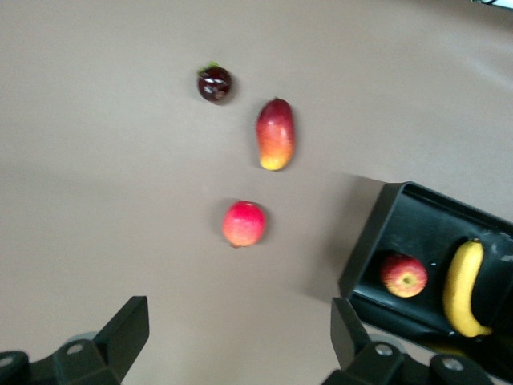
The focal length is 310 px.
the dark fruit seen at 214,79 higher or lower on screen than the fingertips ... higher
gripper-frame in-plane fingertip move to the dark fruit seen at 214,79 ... left by 6.5 centimetres; up by 22.5 centimetres
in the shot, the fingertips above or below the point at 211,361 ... above
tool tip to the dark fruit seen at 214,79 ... 44.3 centimetres
